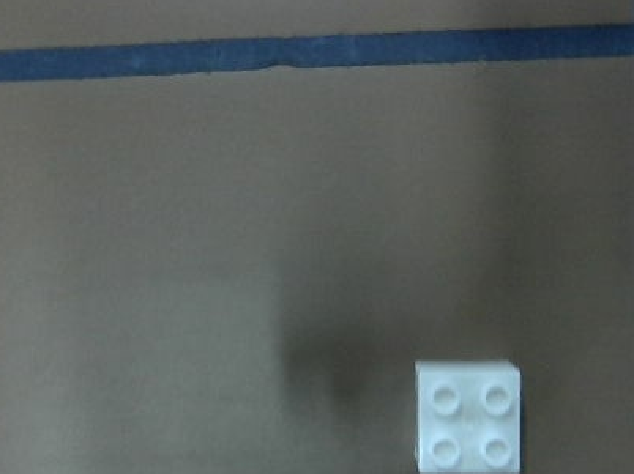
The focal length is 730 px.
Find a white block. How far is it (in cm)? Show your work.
Location: (470, 399)
Edges: (418, 418), (519, 418)
Size in the image = 519 − 418 = 101 px
Real size ≈ 3.0 cm
Depth = focal length × real size ÷ size in the image = 730 × 3.0 ÷ 101 = 21.7 cm
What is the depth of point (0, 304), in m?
0.225
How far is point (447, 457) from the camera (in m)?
0.218
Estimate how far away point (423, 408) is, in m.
0.219
